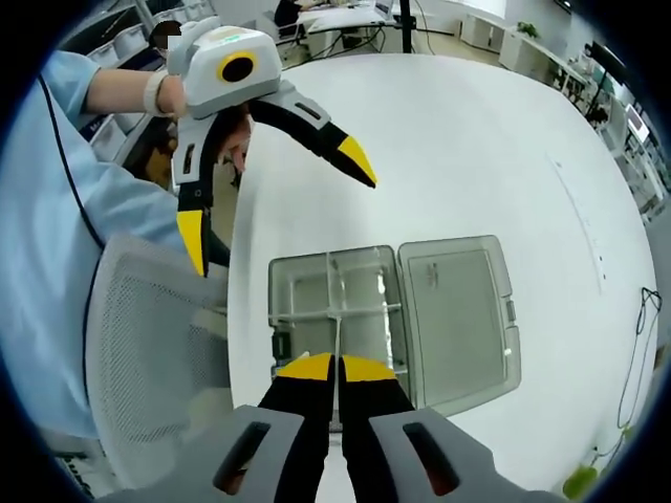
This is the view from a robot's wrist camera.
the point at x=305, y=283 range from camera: 23.5 cm
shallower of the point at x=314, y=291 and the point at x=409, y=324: the point at x=409, y=324
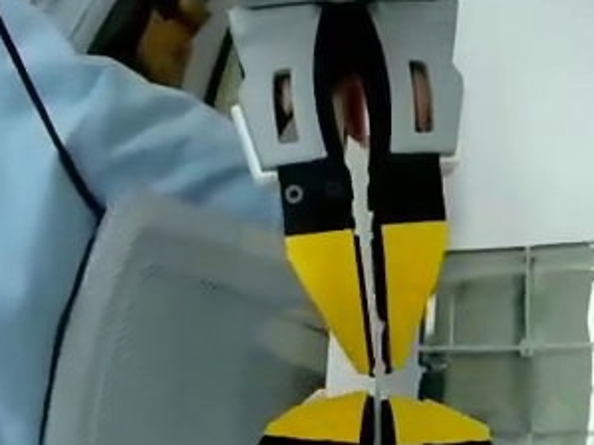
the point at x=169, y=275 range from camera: 25.8 cm
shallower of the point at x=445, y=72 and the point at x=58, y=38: the point at x=445, y=72
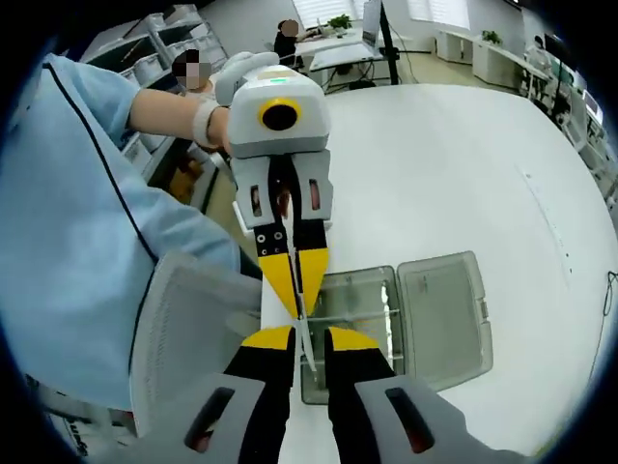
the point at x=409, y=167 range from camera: 33.6 cm
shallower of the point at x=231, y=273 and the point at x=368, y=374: the point at x=368, y=374
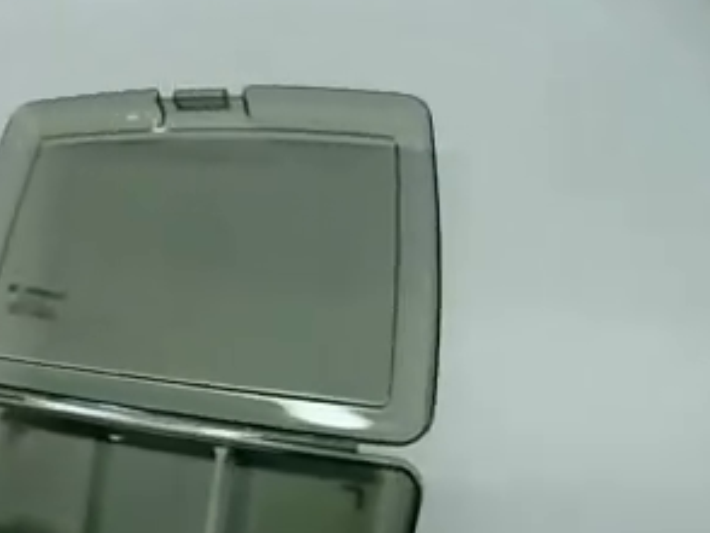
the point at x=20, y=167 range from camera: 16.6 cm
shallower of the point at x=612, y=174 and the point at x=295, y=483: the point at x=295, y=483
